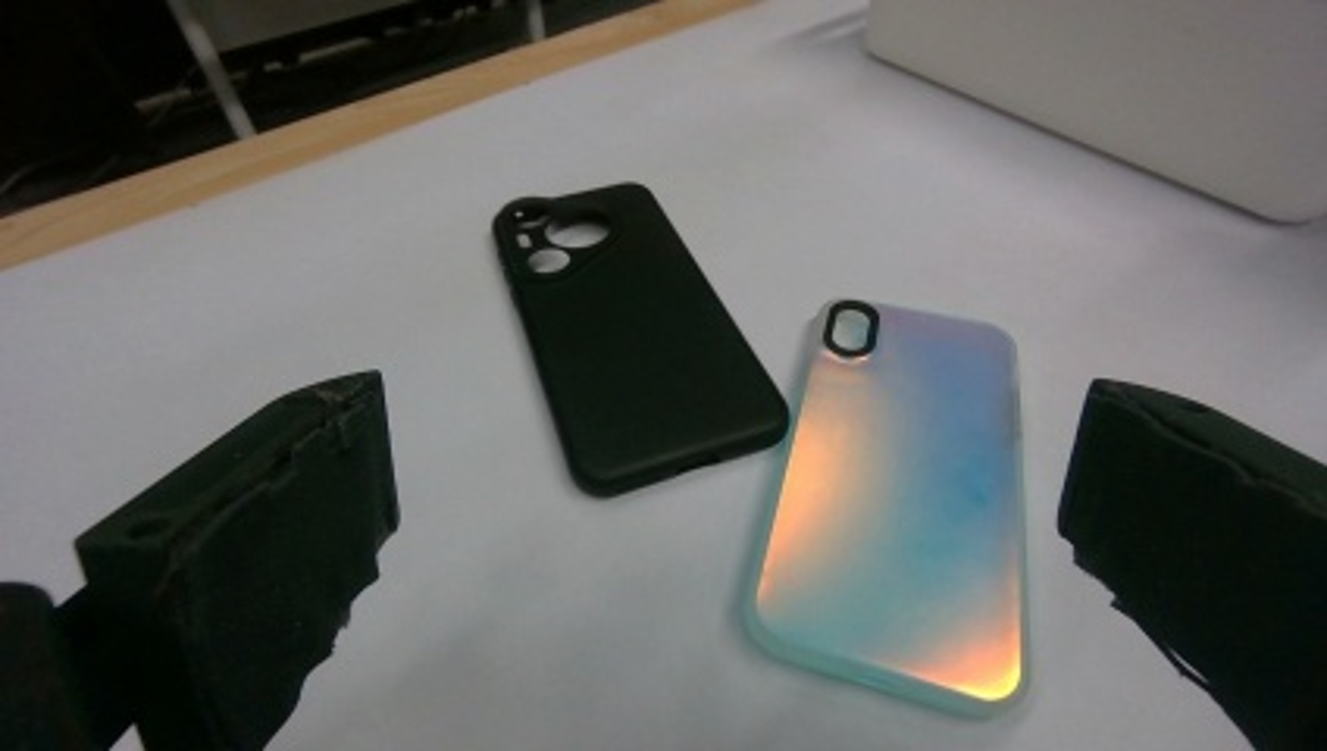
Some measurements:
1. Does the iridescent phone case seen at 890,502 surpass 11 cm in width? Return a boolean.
false
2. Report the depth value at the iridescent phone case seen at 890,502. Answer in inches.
Close to 8.5 in.
